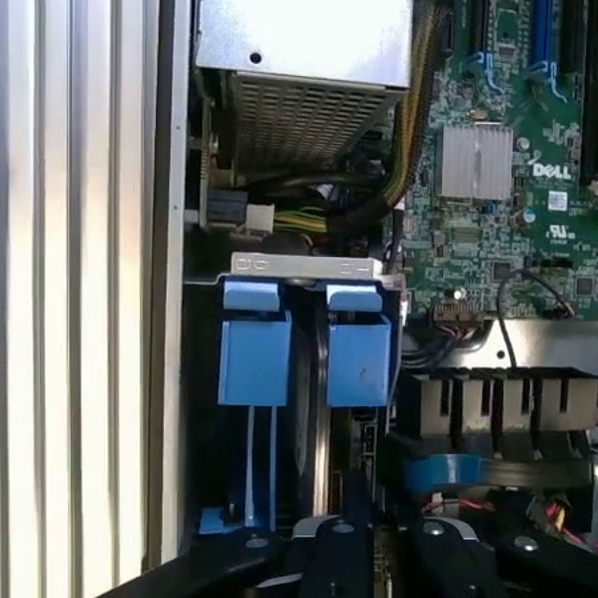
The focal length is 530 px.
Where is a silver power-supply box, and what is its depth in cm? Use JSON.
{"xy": [306, 35], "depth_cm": 14.8}
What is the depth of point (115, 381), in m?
0.31
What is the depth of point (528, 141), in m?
0.32
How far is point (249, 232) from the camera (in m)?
0.22
